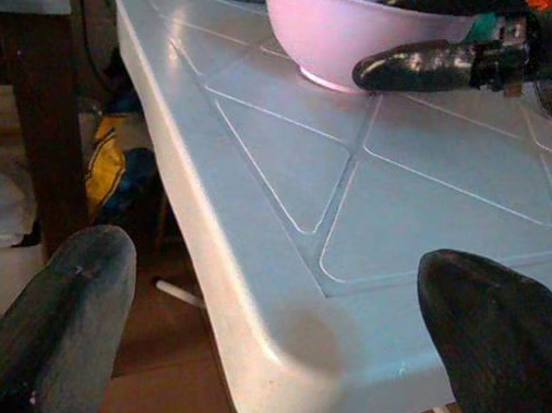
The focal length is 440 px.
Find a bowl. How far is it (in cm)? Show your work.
Location: (328, 23)
Edges: (274, 31), (467, 31)
Size in the image = 467 - 274 = 193 px
Real size ~ 11.7 cm
Distance from the camera = focal length * real size / size in the image = 440 * 11.7 / 193 = 26.7 cm
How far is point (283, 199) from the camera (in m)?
0.195
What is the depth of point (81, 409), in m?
0.072
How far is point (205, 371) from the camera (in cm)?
92.9
